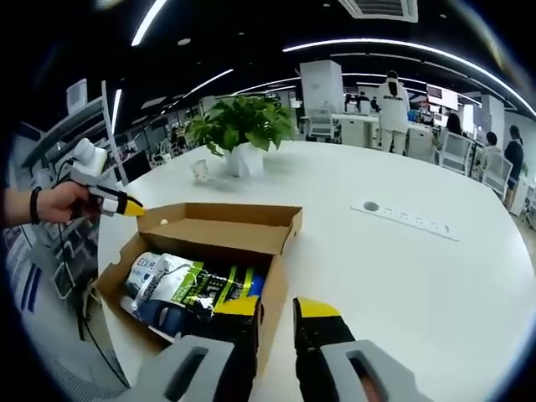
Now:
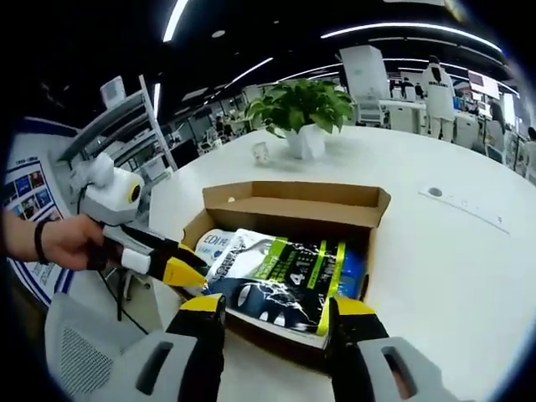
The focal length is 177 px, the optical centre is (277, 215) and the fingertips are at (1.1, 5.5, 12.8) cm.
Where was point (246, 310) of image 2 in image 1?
[165, 329]
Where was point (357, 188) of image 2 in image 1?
[280, 208]
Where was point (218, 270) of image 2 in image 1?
[145, 292]
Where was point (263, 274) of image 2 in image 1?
[179, 297]
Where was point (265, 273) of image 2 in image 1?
[181, 296]
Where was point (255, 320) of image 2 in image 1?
[172, 338]
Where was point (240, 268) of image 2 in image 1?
[162, 291]
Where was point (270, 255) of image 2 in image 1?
[186, 280]
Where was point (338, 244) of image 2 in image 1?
[247, 270]
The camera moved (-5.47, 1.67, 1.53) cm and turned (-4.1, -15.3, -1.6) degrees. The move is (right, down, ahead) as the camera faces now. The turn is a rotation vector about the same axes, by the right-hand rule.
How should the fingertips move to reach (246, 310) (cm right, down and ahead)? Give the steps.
Same point in image 1: (165, 329)
Lens distortion: too large to triangulate
Depth ~ 16.0 cm
Right of the camera ~ -3.1 cm
Down from the camera ~ 9.6 cm
From the fingertips = (right, down, depth) - fingertips = (-3.1, 9.6, 16.0) - (1.1, 5.5, 12.8) = (-4.2, 4.1, 3.2) cm
Between the fingers? no
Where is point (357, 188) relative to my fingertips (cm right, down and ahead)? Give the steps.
Same point in image 1: (280, 208)
Lens distortion: too large to triangulate
Depth ~ 30.9 cm
Right of the camera ~ 15.2 cm
Down from the camera ~ -5.3 cm
From the fingertips = (right, down, depth) - fingertips = (15.2, -5.3, 30.9) - (1.1, 5.5, 12.8) = (14.1, -10.8, 18.1) cm
Between the fingers? no
